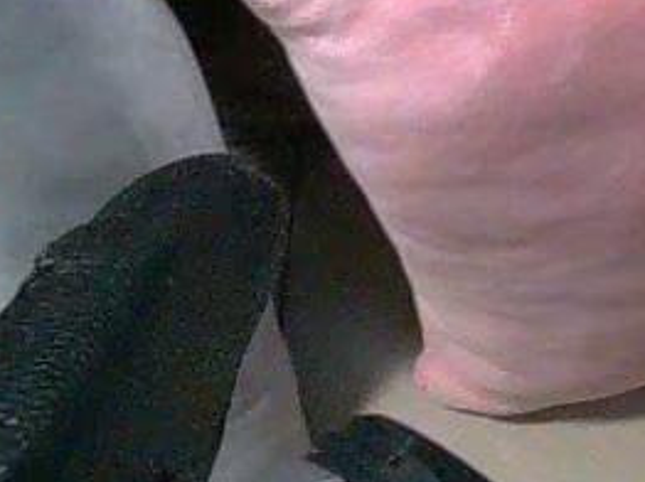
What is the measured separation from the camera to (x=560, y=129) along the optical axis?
1.127ft

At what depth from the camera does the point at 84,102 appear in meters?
0.32

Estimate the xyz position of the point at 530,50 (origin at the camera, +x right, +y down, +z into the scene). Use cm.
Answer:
(6.8, -6.2, 31.8)

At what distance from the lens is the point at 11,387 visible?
0.07m

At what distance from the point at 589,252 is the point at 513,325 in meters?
0.08

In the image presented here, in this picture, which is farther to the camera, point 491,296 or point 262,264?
point 491,296

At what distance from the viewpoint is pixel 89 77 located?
0.32 m

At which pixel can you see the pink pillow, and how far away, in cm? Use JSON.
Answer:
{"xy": [562, 84], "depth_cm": 32.7}

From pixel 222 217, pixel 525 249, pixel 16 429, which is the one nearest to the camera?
pixel 16 429

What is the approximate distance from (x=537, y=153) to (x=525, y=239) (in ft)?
0.18

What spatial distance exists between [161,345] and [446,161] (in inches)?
11.47

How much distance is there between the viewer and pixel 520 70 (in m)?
0.32

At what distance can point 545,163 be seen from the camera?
1.174 feet

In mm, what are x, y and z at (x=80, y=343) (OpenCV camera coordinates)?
(-15, 6, 70)

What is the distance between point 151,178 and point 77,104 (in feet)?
0.78

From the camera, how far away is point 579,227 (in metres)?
0.39

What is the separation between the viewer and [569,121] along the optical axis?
1.117 feet

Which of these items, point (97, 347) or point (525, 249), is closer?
point (97, 347)
